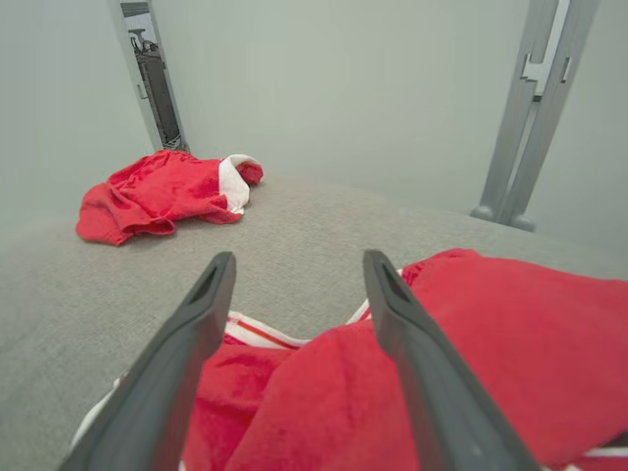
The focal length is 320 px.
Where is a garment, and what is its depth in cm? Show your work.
Position in the image: (174, 187)
Edges: (80, 209), (262, 173)
Span in pixels = sqrt((262 - 80)**2 + (209 - 173)**2) = 186 px
Real span ~ 23.9 cm
Depth = focal length * real span / span in pixels = 320 * 23.9 / 186 = 41.1 cm
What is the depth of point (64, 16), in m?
0.671
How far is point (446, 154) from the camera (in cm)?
61.9
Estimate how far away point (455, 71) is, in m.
0.546
